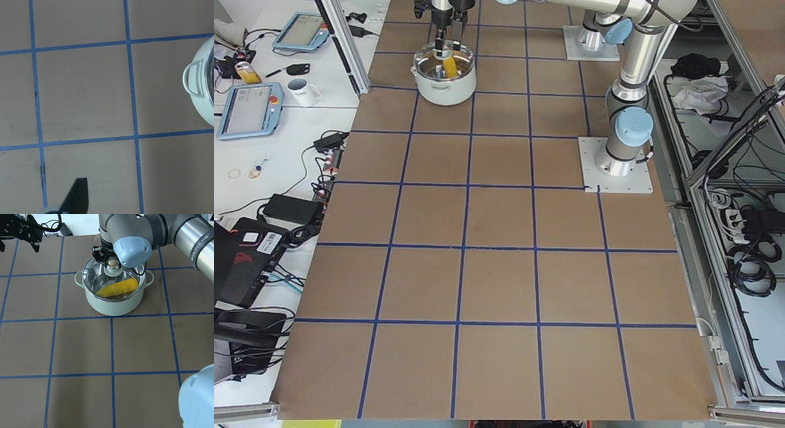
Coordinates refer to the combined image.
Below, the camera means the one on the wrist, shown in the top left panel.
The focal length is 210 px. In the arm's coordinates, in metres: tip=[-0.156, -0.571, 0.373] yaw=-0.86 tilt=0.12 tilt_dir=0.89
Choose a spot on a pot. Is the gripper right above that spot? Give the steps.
Pot: at (198, 105)
Where the gripper would land: (142, 130)
Gap right in the picture: about 0.120 m
Gap up in the picture: about 0.060 m
Picture right, in the arm's axes = (cos(yaw), sin(yaw)) = (cos(-0.86), sin(-0.86)) = (0.652, -0.758)
Picture up, in the arm's axes = (-sin(yaw), cos(yaw)) = (0.758, 0.652)
Move = gap right * picture right + gap up * picture up = 0.120 * (0.652, -0.758) + 0.060 * (0.758, 0.652) = (0.124, -0.052) m
New position = tip + move = (-0.156, -0.571) + (0.124, -0.052) = (-0.032, -0.623) m
Length of the move = sqrt(0.124^2 + (-0.052)^2) = 0.134 m
Lined up (within 0.02 m)? 0.134 >= 0.02, so no
